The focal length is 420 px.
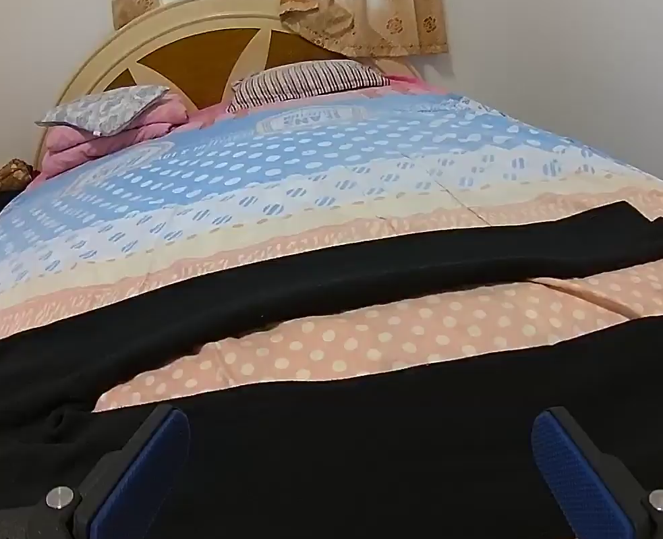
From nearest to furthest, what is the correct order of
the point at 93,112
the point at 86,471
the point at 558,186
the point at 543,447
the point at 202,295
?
the point at 543,447 < the point at 86,471 < the point at 202,295 < the point at 558,186 < the point at 93,112

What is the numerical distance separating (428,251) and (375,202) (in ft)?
0.637

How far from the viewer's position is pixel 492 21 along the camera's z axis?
164.9cm

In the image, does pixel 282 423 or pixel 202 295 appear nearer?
pixel 282 423

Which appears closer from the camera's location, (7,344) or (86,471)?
(86,471)

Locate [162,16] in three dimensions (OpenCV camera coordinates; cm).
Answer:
(-74.9, -109.5, 144.8)

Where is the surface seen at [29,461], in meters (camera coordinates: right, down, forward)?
(-0.230, 0.138, 0.224)

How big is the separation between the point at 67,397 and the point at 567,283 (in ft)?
1.365

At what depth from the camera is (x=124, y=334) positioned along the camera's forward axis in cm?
33.9

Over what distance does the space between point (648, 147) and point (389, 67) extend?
1139mm

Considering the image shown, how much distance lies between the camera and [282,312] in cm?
31.5

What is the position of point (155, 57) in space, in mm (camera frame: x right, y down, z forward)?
(-779, -927, 1526)

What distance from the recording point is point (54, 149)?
4.004ft

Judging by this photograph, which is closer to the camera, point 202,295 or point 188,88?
point 202,295

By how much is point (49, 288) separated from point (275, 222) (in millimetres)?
334

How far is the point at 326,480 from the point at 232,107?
58.07 inches

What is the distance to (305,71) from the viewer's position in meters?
1.487

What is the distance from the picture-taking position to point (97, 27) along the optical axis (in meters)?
1.433

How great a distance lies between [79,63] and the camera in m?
1.485

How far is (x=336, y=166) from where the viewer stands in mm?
686

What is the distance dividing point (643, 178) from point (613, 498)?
64.7cm

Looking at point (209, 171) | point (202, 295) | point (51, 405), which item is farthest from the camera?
point (209, 171)

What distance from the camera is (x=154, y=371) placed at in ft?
0.977
